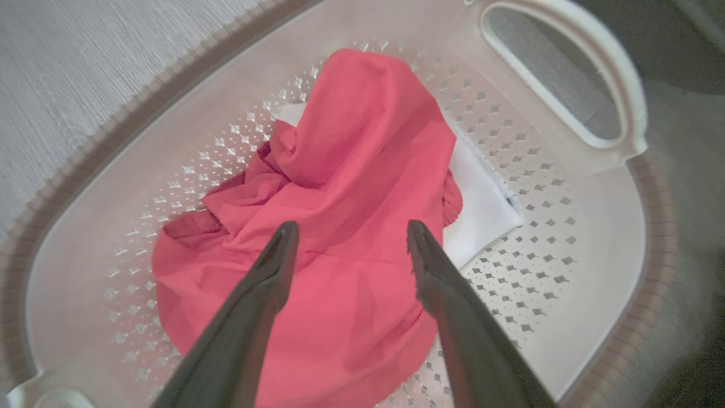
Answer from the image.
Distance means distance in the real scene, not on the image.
From pixel (485, 162) to pixel (495, 106) it is 0.054 metres.
When pixel (417, 173) and pixel (307, 41) are compared by distance to the camera, the closer is pixel (307, 41).
Relative to the camera, pixel (239, 124) sits at a depth of 0.174 metres.
Relative to the camera, pixel (657, 391) sits at a depth of 0.262 metres.
Looking at pixel (615, 256) and pixel (495, 106), the camera sits closer to pixel (615, 256).
The segment joining pixel (239, 124) and pixel (615, 256) has a length of 0.231 metres.
